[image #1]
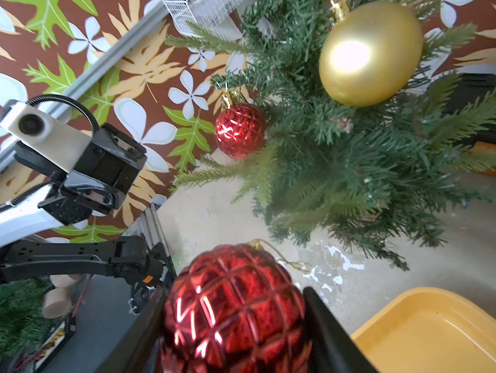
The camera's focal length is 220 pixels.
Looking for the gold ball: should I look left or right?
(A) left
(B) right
(B)
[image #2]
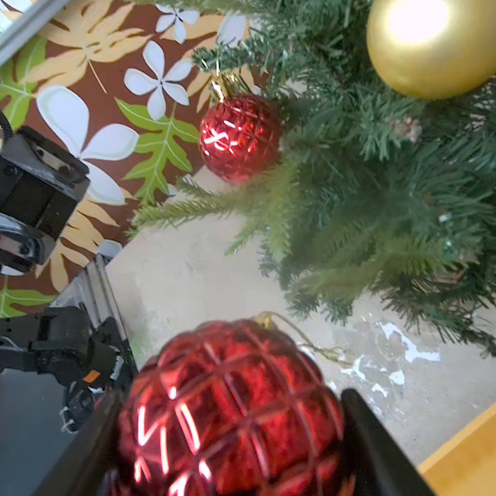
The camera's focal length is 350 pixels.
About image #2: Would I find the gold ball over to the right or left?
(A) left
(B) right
(B)
